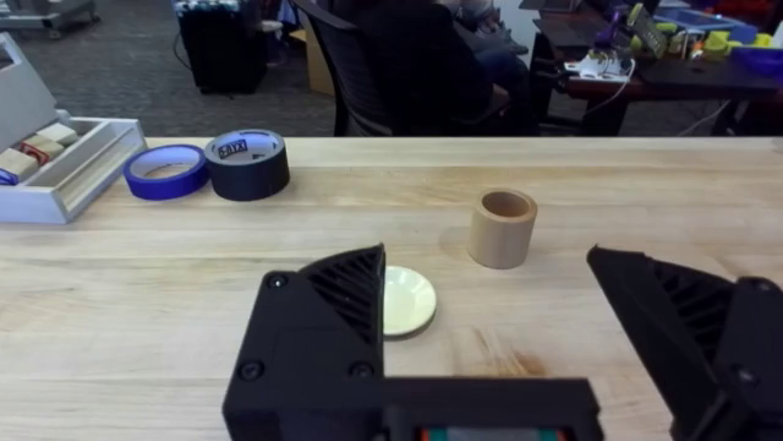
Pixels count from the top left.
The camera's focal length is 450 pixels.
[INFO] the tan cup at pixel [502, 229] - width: 2.2 inches
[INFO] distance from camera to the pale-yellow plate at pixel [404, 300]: 15.4 inches
